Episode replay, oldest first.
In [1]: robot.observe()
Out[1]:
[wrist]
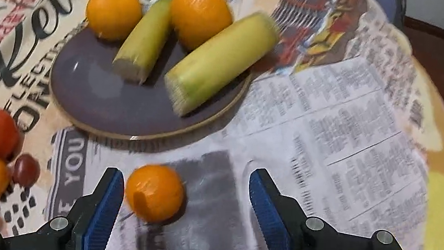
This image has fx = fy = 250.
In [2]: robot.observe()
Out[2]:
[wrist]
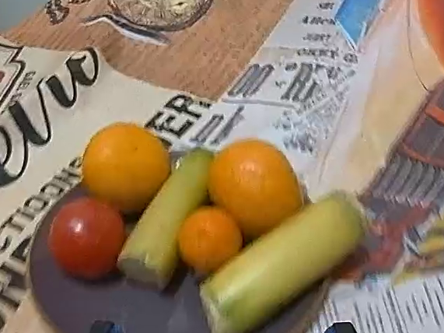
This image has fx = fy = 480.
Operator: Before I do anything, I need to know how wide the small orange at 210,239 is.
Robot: 1.5 in
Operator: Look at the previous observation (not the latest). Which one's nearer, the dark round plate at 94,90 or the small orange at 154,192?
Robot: the small orange
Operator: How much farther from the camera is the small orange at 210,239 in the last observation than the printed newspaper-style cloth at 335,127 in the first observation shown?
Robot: 3.6 in
